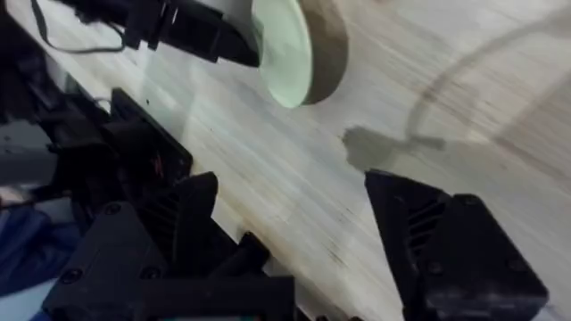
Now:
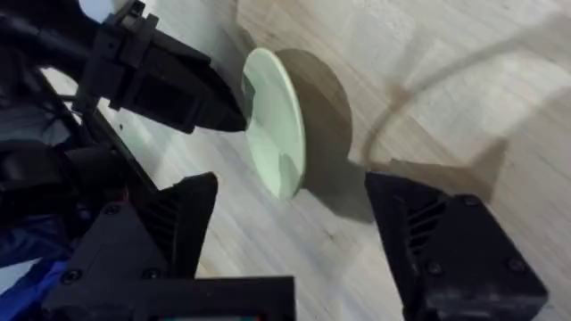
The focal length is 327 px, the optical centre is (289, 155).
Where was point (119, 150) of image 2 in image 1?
[149, 122]
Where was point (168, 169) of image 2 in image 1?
[194, 127]
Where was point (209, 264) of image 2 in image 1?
[240, 206]
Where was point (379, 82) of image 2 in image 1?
out of view
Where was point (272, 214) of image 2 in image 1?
[290, 136]
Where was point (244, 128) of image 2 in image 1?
[258, 65]
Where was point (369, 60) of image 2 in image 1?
out of view
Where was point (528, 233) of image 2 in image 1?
[498, 77]
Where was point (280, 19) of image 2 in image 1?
out of view
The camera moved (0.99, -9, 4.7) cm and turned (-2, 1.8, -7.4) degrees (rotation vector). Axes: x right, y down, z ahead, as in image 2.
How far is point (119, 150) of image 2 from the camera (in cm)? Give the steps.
Same point in image 1: (149, 122)
Lens distortion: small
Corrected for the turn = (149, 122) rotated by (2, -1.8, 7.4) degrees = (142, 91)
Parallax in y = 91 - 150 = -59 px
Pixels from centre = 91 - 155 = -64 px
Depth = (focal length * move down - pixels from centre * move ahead) / parallax = (327 * (-9) - (-64) * 4.7) / (-59) = (-2943 - (-300.8)) / (-59) = -2642.2 / (-59) = 44.8 cm
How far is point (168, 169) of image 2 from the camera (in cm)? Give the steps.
Same point in image 1: (194, 127)
Lens distortion: small
Corrected for the turn = (194, 127) rotated by (2, -1.8, 7.4) degrees = (188, 102)
Parallax in y = 102 - 169 = -67 px
Pixels from centre = 102 - 155 = -53 px
Depth = (focal length * move down - pixels from centre * move ahead) / parallax = (327 * (-9) - (-53) * 4.7) / (-67) = (-2943 - (-249.1)) / (-67) = -2693.9 / (-67) = 40.2 cm
